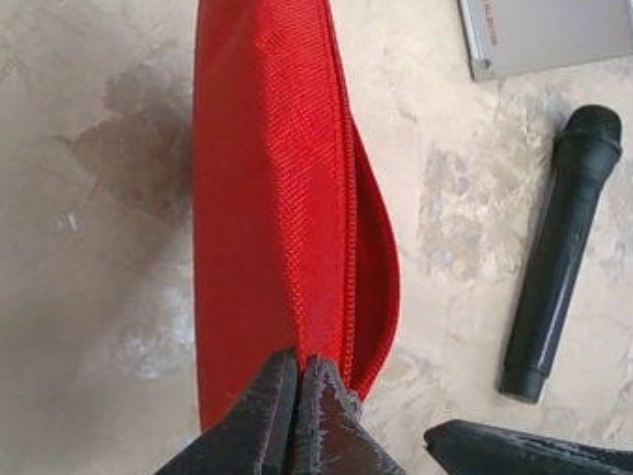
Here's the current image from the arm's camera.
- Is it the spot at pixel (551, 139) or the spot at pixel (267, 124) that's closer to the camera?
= spot at pixel (267, 124)
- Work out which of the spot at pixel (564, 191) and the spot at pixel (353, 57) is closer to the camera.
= spot at pixel (353, 57)
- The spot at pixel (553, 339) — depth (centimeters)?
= 50.9
